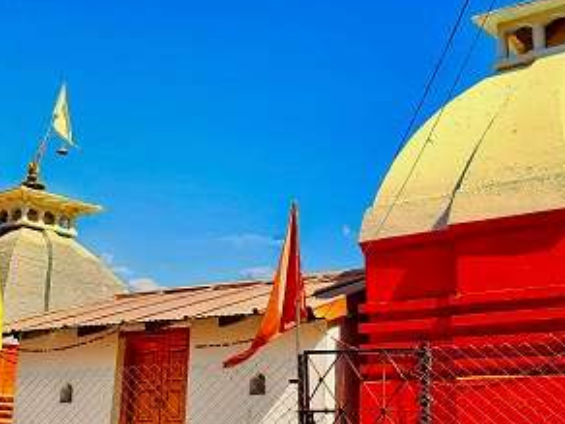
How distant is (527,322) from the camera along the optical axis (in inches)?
364

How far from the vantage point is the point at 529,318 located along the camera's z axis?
9246mm

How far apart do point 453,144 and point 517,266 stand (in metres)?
2.22

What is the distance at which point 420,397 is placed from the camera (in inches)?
260

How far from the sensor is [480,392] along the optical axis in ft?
30.3

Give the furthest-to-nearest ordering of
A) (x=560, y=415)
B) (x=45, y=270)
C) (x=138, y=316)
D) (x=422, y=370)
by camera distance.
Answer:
1. (x=45, y=270)
2. (x=138, y=316)
3. (x=560, y=415)
4. (x=422, y=370)

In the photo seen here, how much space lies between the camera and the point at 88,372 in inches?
515

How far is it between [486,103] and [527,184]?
211 centimetres

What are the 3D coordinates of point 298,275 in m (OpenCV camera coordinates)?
(0.18, 0.69, 8.96)

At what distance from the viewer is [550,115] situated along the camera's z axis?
33.8 ft

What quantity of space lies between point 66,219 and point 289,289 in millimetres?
18851

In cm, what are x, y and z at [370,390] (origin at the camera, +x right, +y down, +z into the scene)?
(109, 221, 1022)

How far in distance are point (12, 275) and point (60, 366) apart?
9.88 m

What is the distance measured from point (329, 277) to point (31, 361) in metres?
5.17

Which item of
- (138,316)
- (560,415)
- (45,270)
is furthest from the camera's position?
(45,270)

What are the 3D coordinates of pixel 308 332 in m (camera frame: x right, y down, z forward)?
(0.35, 1.60, 11.04)

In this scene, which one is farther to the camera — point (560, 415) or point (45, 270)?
point (45, 270)

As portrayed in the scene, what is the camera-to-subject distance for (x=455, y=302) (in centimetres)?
980

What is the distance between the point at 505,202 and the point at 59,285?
16.5 m

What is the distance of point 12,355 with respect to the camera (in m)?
20.8

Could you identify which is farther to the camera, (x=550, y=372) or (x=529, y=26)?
(x=529, y=26)

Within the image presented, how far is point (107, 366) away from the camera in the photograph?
1295cm
